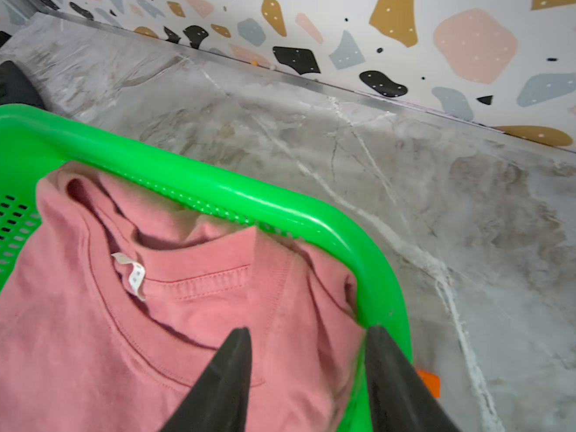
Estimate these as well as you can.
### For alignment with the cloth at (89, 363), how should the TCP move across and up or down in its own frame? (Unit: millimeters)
left by 141, down by 95

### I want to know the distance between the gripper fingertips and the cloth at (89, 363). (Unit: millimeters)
178

